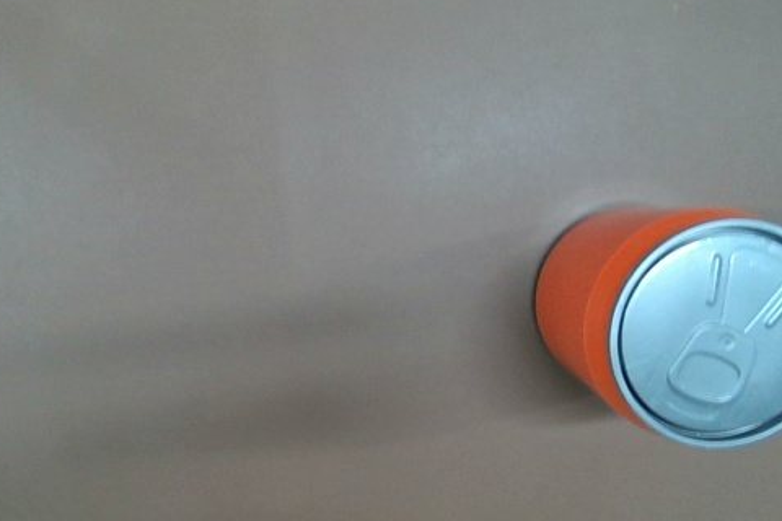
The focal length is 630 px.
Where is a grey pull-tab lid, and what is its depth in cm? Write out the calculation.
Position in the image: (730, 321)
Endpoints: (729, 220), (729, 445)
Size in pixels = 445 − 220 = 225 px
Actual size ≈ 16.4 cm
Distance from the camera = focal length × actual size ÷ size in pixels = 630 × 16.4 ÷ 225 = 45.9 cm
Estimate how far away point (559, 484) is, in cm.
67.8
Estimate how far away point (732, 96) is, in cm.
60.0
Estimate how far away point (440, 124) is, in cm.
61.7
